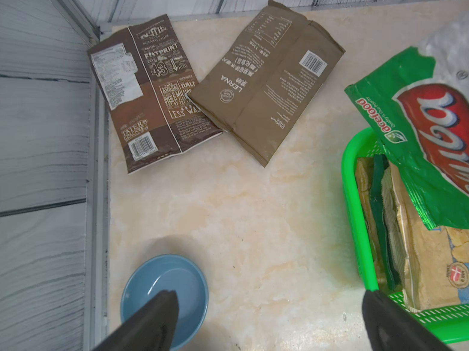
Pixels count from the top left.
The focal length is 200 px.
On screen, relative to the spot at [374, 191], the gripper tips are lower.
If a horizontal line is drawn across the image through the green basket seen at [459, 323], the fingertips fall above it.
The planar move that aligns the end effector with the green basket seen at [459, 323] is 0.240 metres to the right and 0.168 metres down.
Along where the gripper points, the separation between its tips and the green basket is 0.082 metres.
